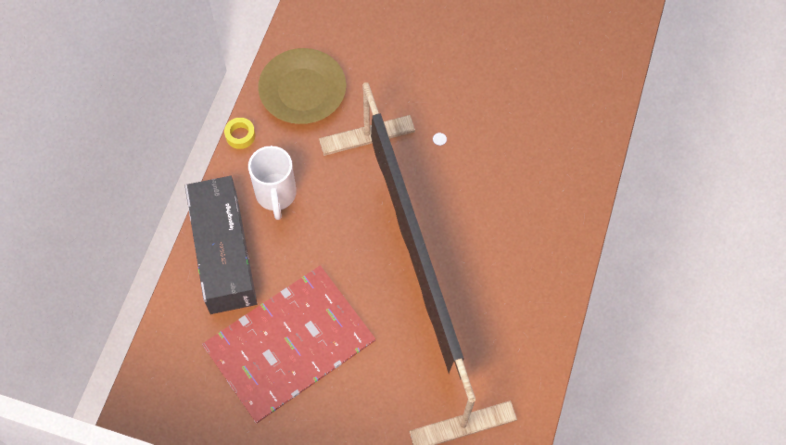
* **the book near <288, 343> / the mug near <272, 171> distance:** 0.3 metres
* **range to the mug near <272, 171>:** 1.7 metres
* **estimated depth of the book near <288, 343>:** 1.6 metres
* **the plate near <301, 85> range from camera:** 1.8 metres
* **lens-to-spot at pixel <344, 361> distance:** 1.6 metres
